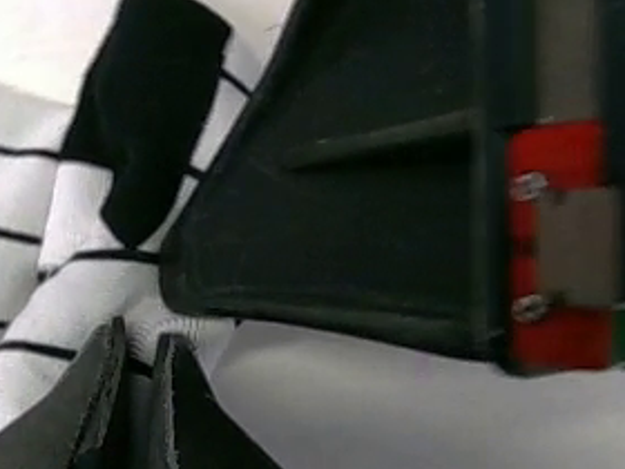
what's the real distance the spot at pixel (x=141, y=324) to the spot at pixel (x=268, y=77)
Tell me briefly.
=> 1.9 in
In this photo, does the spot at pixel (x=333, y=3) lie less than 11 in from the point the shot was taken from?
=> Yes.
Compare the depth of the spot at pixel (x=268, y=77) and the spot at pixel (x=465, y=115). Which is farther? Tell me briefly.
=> The spot at pixel (x=268, y=77) sits farther back.
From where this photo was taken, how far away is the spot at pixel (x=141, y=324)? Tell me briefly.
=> Roughly 5.8 in from the viewpoint.
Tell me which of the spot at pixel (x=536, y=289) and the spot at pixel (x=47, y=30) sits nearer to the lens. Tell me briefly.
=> The spot at pixel (x=536, y=289) is closest.
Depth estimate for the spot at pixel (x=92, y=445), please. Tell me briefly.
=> The spot at pixel (x=92, y=445) sits about 3.6 in away.
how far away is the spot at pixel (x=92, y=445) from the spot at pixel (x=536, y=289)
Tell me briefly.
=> That's roughly 1.9 in.
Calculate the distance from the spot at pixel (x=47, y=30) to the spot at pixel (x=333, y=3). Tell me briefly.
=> It's about 3.0 in.
